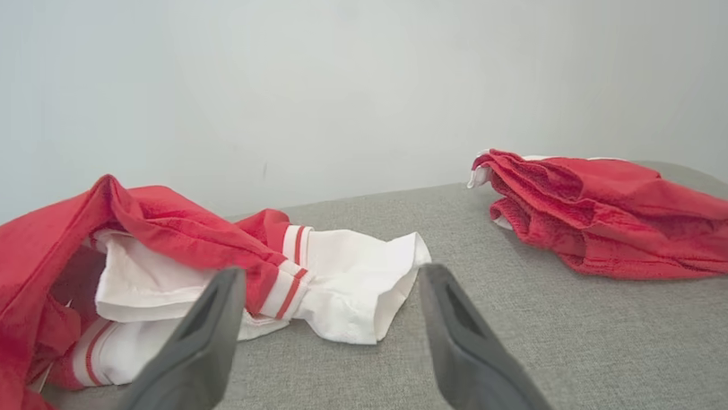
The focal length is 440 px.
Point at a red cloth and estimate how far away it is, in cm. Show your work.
Location: (631, 227)
Edges: (639, 279), (648, 169)
Apparent span = sqrt((648 - 639)**2 + (279 - 169)**2) = 110 px
Actual span ~ 6.9 cm
Distance = focal length * actual span / apparent span = 440 * 6.9 / 110 = 27.6 cm
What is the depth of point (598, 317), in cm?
24.9
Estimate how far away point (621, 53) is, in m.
0.534
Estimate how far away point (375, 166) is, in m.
0.606
